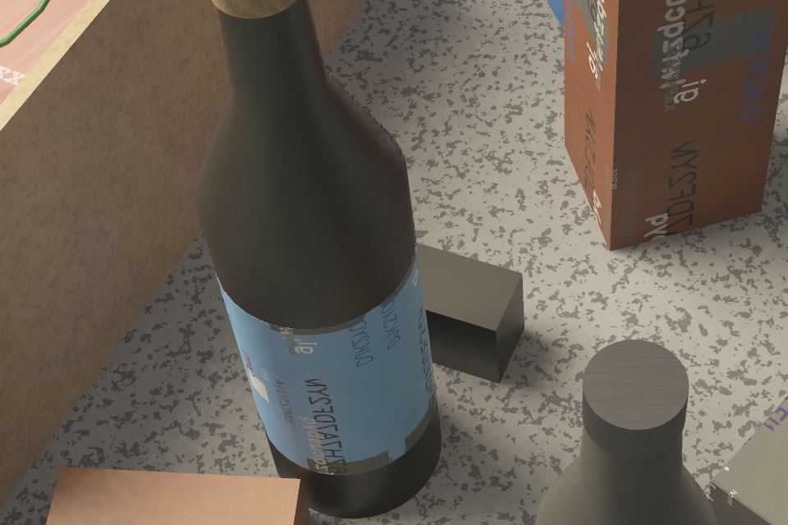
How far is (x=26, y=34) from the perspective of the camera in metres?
0.79

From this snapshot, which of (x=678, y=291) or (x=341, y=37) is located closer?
(x=678, y=291)

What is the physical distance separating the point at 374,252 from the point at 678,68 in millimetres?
189

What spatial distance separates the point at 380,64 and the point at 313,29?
1.154 feet

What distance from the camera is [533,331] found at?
0.74 metres

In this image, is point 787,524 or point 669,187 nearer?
point 787,524

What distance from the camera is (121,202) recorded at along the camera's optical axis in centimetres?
71.5

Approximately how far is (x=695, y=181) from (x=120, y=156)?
0.26 meters

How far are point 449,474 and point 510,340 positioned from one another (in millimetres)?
68

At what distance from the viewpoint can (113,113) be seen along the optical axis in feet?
2.24

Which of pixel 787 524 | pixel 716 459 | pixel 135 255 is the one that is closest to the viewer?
pixel 787 524

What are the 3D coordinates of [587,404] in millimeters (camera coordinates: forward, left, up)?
(453, -55, -40)

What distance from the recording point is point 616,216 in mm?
743

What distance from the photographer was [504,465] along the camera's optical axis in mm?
702

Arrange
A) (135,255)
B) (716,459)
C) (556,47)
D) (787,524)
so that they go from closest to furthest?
(787,524) → (716,459) → (135,255) → (556,47)

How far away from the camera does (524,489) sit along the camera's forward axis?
69.4 centimetres

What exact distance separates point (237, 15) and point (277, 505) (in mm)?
256

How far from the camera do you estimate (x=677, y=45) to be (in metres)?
0.66

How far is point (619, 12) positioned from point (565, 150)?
175 mm

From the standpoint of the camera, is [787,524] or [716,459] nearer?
[787,524]

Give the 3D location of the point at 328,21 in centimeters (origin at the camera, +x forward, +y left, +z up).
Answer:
(84.4, 3.4, 12.7)

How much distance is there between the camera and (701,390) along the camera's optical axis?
0.72m

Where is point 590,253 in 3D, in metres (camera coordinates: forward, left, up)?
(0.765, -0.094, 0.005)
